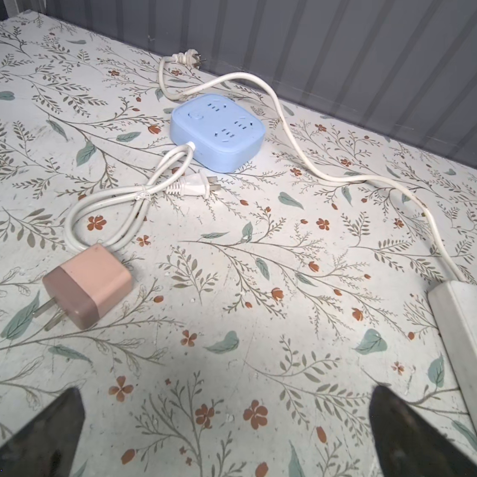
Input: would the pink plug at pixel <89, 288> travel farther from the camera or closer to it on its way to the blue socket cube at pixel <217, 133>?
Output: farther
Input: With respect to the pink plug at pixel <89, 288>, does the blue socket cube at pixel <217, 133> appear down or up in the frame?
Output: up
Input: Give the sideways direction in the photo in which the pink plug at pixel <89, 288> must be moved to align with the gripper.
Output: right
